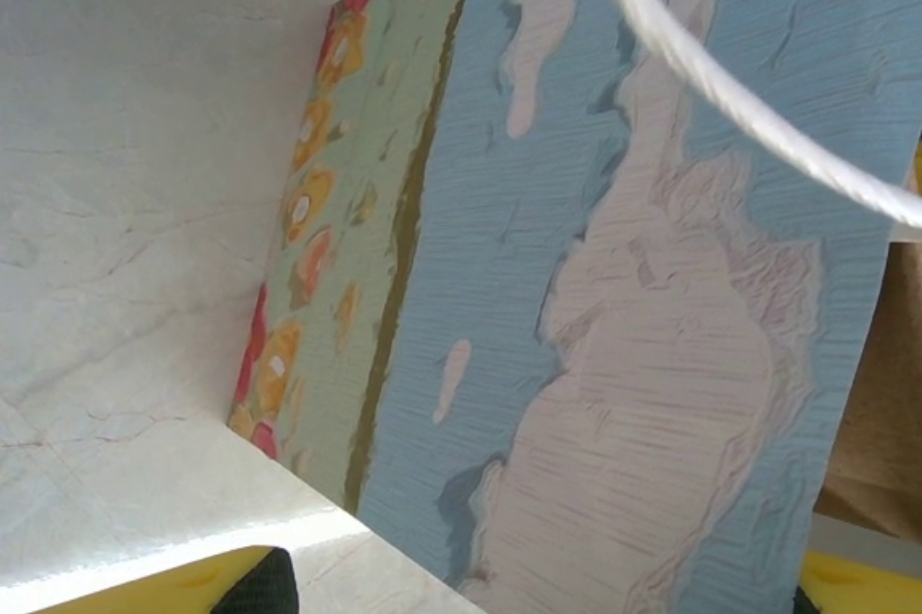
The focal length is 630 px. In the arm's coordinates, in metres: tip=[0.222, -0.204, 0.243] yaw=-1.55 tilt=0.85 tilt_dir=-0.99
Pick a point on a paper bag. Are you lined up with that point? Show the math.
Paper bag: at (676, 354)
Going straight down, the gripper lands at: (124, 407)
Offset right in the image: about 0.017 m
Offset up in the image: about 0.033 m
Image right, in the arm's axes = (cos(yaw), sin(yaw)) = (cos(-1.55), sin(-1.55)) = (0.021, -1.000)
Image up, in the arm's axes = (-sin(yaw), cos(yaw)) = (1.000, 0.021)
Move = offset right * image right + offset up * image up = 0.017 * (0.021, -1.000) + 0.033 * (1.000, 0.021) = (0.033, -0.016) m
New position = tip + move = (0.222, -0.204) + (0.033, -0.016) = (0.255, -0.220) m
Distance to move = sqrt(0.033^2 + (-0.016)^2) = 0.037 m
Lined up (within 0.02 m)? 0.037 >= 0.02, so no
